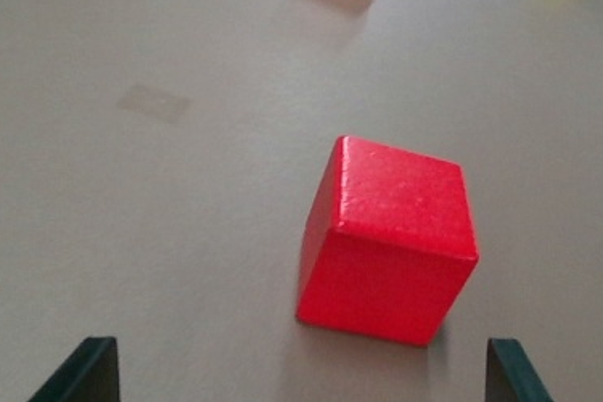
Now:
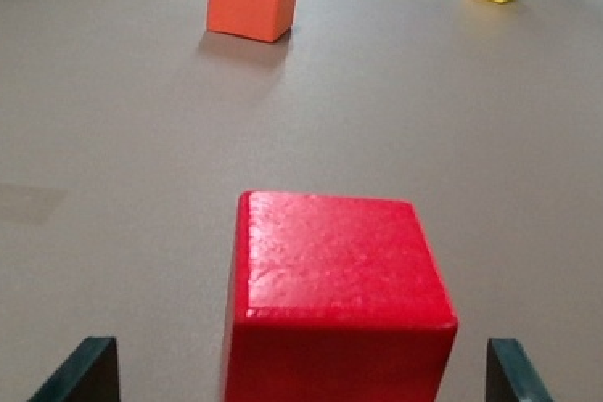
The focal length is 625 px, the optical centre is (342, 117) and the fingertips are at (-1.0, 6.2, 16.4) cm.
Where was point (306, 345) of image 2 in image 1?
[373, 251]
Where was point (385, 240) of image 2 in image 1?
[437, 190]
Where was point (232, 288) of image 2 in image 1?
[324, 202]
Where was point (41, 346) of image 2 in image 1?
[181, 215]
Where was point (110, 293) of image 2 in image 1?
[227, 186]
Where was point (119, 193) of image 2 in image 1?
[232, 109]
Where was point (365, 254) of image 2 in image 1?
[422, 198]
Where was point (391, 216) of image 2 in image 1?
[444, 173]
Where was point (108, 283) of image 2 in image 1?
[225, 179]
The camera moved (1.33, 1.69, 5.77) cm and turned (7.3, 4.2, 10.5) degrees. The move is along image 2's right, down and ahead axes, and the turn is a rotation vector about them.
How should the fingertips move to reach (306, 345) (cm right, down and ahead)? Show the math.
In image 1: (373, 251)
Lens distortion: small
Without the rotation = (373, 251) rotated by (-7.3, -4.2, -10.5) degrees = (360, 332)
Parallax in x = 360 - 306 = 54 px
Pixels from centre = 360 - 342 = 18 px
Depth = (focal length * move right - pixels from centre * move ahead) / parallax = (625 * 1.33 - 18 * 5.77) / 54 = (831.25 - 103.86) / 54 = 727.39 / 54 = 13.5 cm
Right of the camera = (x - centre x) * depth / focal length = (306 - 342) * 13.5 / 625 = -0.8 cm
Down from the camera = (y - centre y) * depth / focal length = (345 - 117) * 13.5 / 625 = 4.9 cm
Offset = (right, down, depth) - fingertips = (-0.8, 4.9, 13.5) - (-1.0, 6.2, 16.4) = (0.2, -1.3, -2.9) cm
Would closing now pinch that exact spot? maybe
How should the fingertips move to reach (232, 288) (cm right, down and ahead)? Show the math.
In image 1: (324, 202)
Lens distortion: small
Without the rotation = (324, 202) rotated by (-7.3, -4.2, -10.5) degrees = (301, 291)
Parallax in x = 301 - 232 = 69 px
Pixels from centre = 301 - 342 = -41 px
Depth = (focal length * move right - pixels from centre * move ahead) / parallax = (625 * 1.33 - (-41) * 5.77) / 69 = (831.25 - (-236.57)) / 69 = 1067.82 / 69 = 15.5 cm
Right of the camera = (x - centre x) * depth / focal length = (232 - 342) * 15.5 / 625 = -2.7 cm
Down from the camera = (y - centre y) * depth / focal length = (288 - 117) * 15.5 / 625 = 4.2 cm
Offset = (right, down, depth) - fingertips = (-2.7, 4.2, 15.5) - (-1.0, 6.2, 16.4) = (-1.7, -2.0, -0.9) cm
Would closing now pinch that exact spot? no
